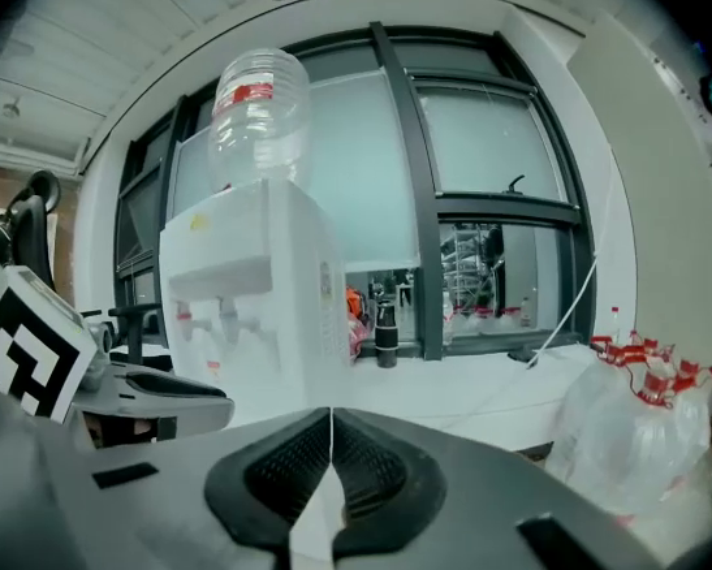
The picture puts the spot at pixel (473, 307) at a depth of 105.5 cm.
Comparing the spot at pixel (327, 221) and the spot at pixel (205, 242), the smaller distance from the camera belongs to the spot at pixel (205, 242).
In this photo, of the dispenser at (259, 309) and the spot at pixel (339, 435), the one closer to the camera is the spot at pixel (339, 435).
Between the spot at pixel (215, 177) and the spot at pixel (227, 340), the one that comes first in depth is the spot at pixel (227, 340).
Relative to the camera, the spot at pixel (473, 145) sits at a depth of 82.3 cm.
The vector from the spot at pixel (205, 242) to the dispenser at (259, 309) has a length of 12.6 cm.
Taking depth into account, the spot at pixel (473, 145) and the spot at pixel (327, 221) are 97.8 cm apart.
